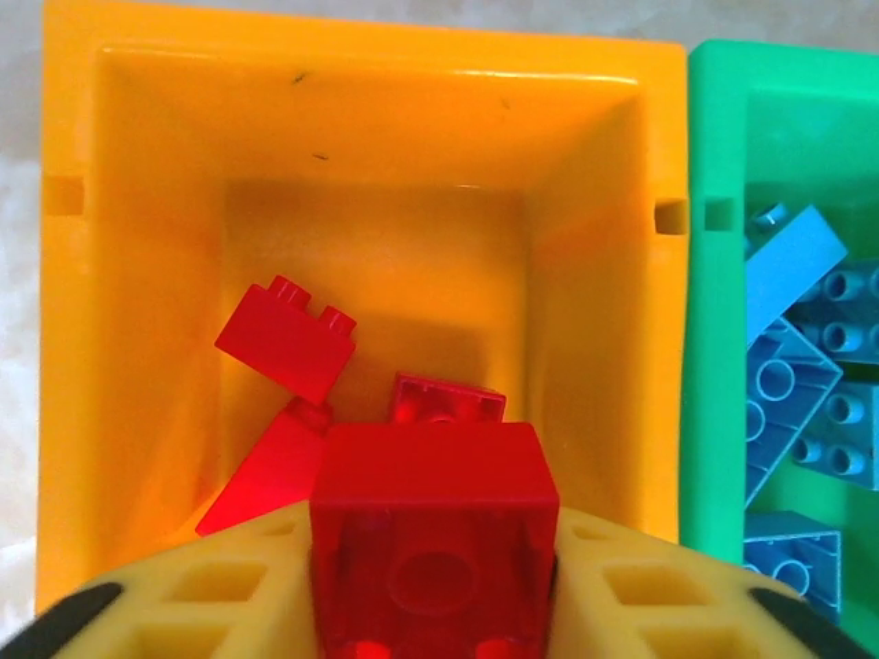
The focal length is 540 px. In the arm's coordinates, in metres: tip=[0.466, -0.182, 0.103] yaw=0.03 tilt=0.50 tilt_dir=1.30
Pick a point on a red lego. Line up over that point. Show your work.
Red lego: pixel (434, 515)
Spot straight below the gripper: (435, 531)
Offset right in the image ≈ -0.004 m
Offset up in the image ≈ 0.010 m
Image right, in the arm's axes = (cos(yaw), sin(yaw)) = (cos(0.03), sin(0.03)) = (1.000, 0.030)
Image up, in the arm's axes = (-sin(yaw), cos(yaw)) = (-0.030, 1.000)
Move = offset right × image right + offset up × image up = -0.004 × (1.000, 0.030) + 0.010 × (-0.030, 1.000) = (-0.004, 0.010) m
Target = tip + move = (0.466, -0.182) + (-0.004, 0.010) = (0.462, -0.172) m
Length of the move = √((-0.004)² + 0.010²) = 0.011 m
Lined up already (within 0.02 m)? 0.011 < 0.02, so yes
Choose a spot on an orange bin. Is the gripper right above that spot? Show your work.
Orange bin: pixel (474, 191)
Spot straight below the gripper: (435, 531)
Offset right in the image ≈ 0.025 m
Offset up in the image ≈ 0.082 m
Image right, in the arm's axes = (cos(yaw), sin(yaw)) = (cos(0.03), sin(0.03)) = (1.000, 0.030)
Image up, in the arm's axes = (-sin(yaw), cos(yaw)) = (-0.030, 1.000)
Move = offset right × image right + offset up × image up = 0.025 × (1.000, 0.030) + 0.082 × (-0.030, 1.000) = (0.023, 0.083) m
Target = tip + move = (0.466, -0.182) + (0.023, 0.083) = (0.489, -0.099) m
Length of the move = √(0.023² + 0.083²) = 0.086 m
Lined up (within 0.02 m)? 0.086 ≥ 0.02, so no
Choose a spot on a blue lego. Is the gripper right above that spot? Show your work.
Blue lego: pixel (791, 376)
Spot straight below the gripper: (435, 531)
Offset right in the image ≈ 0.121 m
Offset up in the image ≈ 0.022 m
Image right, in the arm's axes = (cos(yaw), sin(yaw)) = (cos(0.03), sin(0.03)) = (1.000, 0.030)
Image up, in the arm's axes = (-sin(yaw), cos(yaw)) = (-0.030, 1.000)
Move = offset right × image right + offset up × image up = 0.121 × (1.000, 0.030) + 0.022 × (-0.030, 1.000) = (0.120, 0.026) m
Target = tip + move = (0.466, -0.182) + (0.120, 0.026) = (0.586, -0.156) m
Length of the move = √(0.120² + 0.026²) = 0.123 m
Lined up (within 0.02 m)? 0.123 ≥ 0.02, so no
